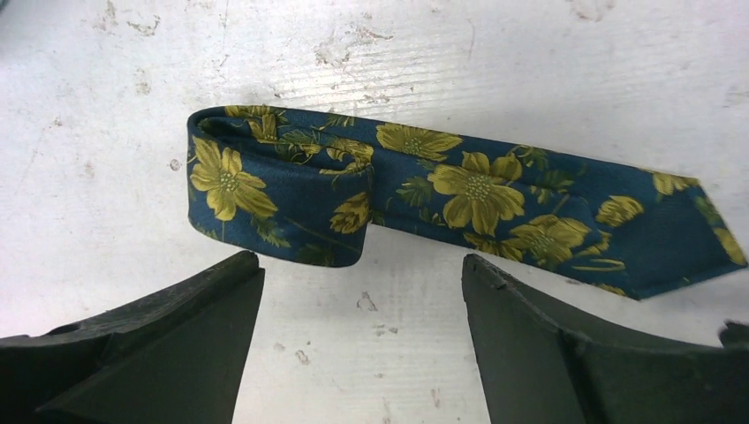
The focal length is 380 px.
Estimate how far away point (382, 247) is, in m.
0.226
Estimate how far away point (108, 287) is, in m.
0.256
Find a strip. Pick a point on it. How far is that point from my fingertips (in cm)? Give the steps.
Where the fingertips would meet: at (359, 260), depth ≈ 14.9 cm
Strip: at (300, 174), depth ≈ 15.6 cm
Ahead = object depth - fingertip depth = 15.6 - 14.9 = 0.7 cm
Right of the fingertips ≈ -2.4 cm
Down from the fingertips ≈ -3.4 cm
Straight-line distance = √(ahead² + right² + down²) = √(0.7² + (-2.4)² + (-3.4)²) = 4.2 cm
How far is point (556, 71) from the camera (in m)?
0.192
